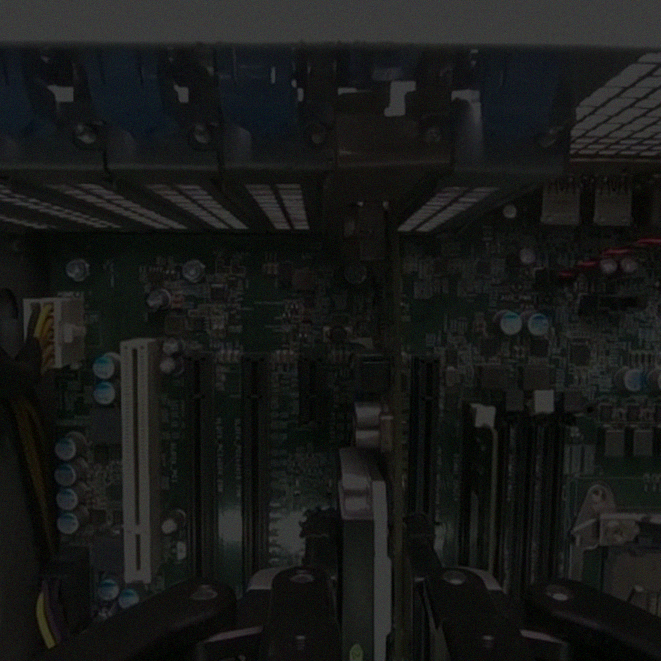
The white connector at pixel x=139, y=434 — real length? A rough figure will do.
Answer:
A ruler laid along the white connector at pixel x=139, y=434 would read about 9 centimetres.
